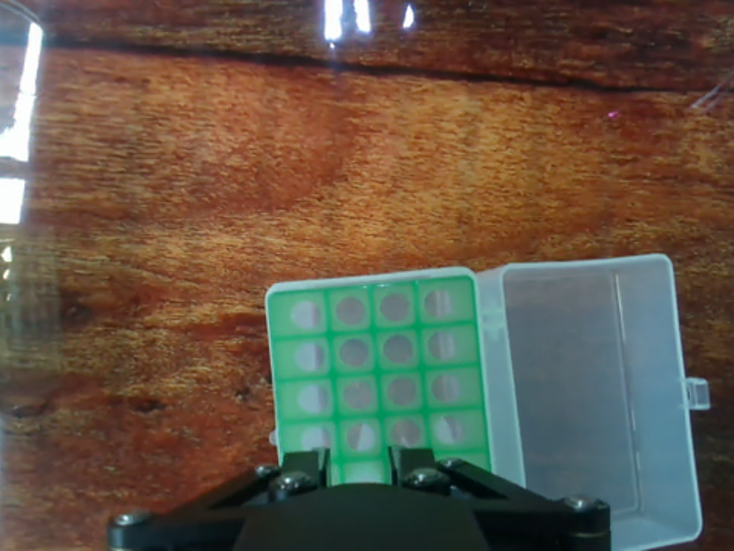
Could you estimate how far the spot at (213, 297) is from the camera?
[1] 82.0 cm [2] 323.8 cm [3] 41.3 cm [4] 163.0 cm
[3]
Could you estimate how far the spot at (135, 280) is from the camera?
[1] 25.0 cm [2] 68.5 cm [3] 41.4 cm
[3]
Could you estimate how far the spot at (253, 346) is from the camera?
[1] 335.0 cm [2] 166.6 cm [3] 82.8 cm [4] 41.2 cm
[4]
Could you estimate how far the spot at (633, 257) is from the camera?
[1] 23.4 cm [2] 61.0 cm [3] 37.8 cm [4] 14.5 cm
[3]
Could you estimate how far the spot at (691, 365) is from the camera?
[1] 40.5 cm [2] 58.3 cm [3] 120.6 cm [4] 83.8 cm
[1]
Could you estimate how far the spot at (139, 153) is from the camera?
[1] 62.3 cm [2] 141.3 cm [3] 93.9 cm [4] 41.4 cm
[4]
